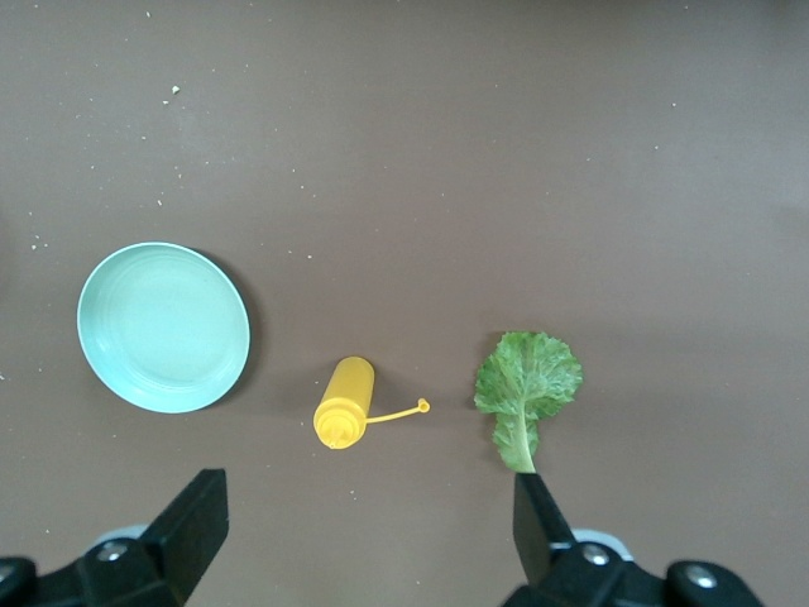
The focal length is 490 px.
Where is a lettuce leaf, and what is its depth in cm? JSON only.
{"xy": [529, 378], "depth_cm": 55.7}
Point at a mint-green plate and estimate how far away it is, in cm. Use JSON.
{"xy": [164, 328], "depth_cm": 57.0}
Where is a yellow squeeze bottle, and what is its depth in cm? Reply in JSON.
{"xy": [341, 416], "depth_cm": 42.5}
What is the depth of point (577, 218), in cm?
53.6
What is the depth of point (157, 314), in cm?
56.7
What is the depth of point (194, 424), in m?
0.597
